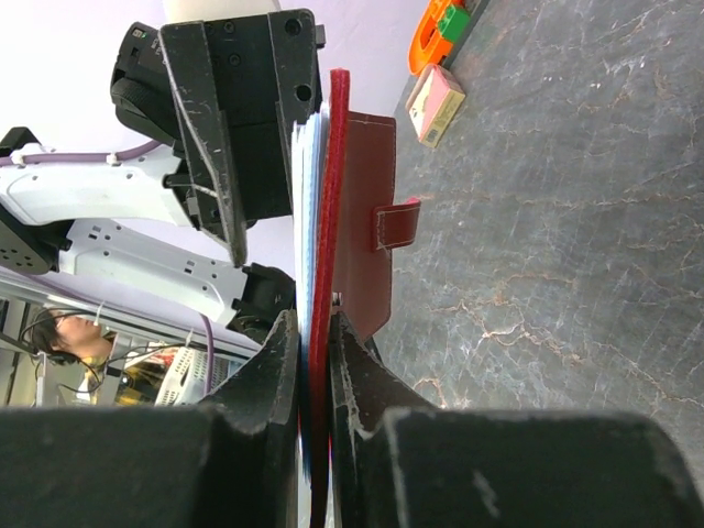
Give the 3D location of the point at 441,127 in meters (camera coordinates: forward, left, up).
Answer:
(0.528, -0.097, 0.150)

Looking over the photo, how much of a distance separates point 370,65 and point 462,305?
541 millimetres

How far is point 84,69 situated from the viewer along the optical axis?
0.71 meters

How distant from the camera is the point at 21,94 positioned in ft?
2.33

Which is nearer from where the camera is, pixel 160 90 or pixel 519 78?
pixel 160 90

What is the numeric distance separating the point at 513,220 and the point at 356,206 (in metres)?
0.21

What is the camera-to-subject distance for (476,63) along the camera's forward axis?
511mm

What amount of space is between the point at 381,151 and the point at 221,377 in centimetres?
82.7

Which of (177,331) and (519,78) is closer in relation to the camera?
(519,78)

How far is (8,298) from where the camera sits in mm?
813

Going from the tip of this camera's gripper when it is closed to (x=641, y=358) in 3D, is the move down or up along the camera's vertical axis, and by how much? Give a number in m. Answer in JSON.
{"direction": "down", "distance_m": 0.026}

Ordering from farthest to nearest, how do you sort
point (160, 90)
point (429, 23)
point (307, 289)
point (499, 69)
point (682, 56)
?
1. point (429, 23)
2. point (499, 69)
3. point (160, 90)
4. point (682, 56)
5. point (307, 289)

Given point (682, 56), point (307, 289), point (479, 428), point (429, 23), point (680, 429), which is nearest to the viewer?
point (479, 428)

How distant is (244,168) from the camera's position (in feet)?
0.81

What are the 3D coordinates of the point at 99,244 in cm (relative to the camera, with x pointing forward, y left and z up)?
(48.2, 26.6, 2.0)

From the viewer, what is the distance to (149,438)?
32 mm

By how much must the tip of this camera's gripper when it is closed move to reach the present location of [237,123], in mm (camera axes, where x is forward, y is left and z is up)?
(89, 47, 88)

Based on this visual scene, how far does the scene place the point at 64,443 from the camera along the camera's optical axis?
3.1cm

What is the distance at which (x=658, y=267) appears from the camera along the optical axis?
0.762 ft

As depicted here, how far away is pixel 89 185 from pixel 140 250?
0.13 metres

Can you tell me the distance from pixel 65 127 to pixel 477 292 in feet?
2.34

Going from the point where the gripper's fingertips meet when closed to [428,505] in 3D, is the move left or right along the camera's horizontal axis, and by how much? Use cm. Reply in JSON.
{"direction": "right", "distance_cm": 1.6}

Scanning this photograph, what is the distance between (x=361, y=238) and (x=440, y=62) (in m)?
0.48

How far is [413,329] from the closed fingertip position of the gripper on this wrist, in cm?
30.9

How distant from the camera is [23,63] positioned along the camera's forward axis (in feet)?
2.28

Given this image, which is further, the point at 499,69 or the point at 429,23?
the point at 429,23

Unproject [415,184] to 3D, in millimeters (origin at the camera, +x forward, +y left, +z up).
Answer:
(564, -73, 93)
